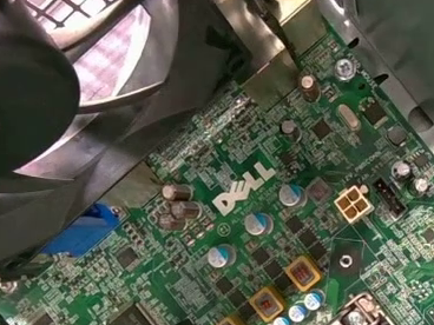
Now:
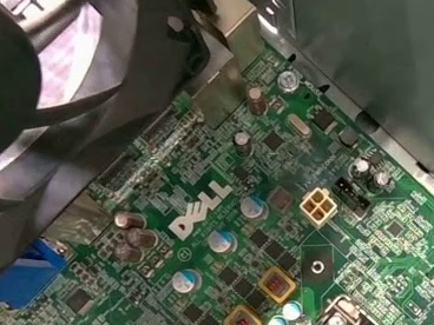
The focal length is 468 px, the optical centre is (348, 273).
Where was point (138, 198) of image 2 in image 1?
[188, 170]
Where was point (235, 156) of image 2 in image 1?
[282, 140]
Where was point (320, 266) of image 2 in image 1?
[348, 261]
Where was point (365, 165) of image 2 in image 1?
[406, 168]
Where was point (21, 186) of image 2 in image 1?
[73, 165]
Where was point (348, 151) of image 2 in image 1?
[395, 149]
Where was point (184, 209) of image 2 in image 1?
[229, 186]
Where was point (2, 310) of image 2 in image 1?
[64, 256]
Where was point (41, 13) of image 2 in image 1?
[86, 22]
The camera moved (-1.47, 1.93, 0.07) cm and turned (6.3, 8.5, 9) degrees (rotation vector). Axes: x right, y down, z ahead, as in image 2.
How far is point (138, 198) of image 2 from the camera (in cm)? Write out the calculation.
Same point in image 1: (188, 170)
Lens distortion: small
With the camera's turn undone = (188, 170) rotated by (-6.3, -8.5, -9) degrees = (98, 251)
Disparity in y = 251 - 198 = 53 px
Pixels from centre = 251 - 273 = -22 px
Depth = (focal length · move down - pixels from centre · move ahead) / disparity = (468 · 1.93 - (-22) · 0.07) / 53 = (903.24 - (-1.54)) / 53 = 904.78 / 53 = 17.1 cm
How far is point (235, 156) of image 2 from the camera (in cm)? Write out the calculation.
Same point in image 1: (282, 140)
Lens distortion: small
With the camera's turn undone = (282, 140) rotated by (-6.3, -8.5, -9) degrees = (195, 208)
Disparity in y = 208 - 156 = 52 px
Pixels from centre = 208 - 273 = -65 px
Depth = (focal length · move down - pixels from centre · move ahead) / disparity = (468 · 1.93 - (-65) · 0.07) / 52 = (903.24 - (-4.55)) / 52 = 907.79 / 52 = 17.5 cm
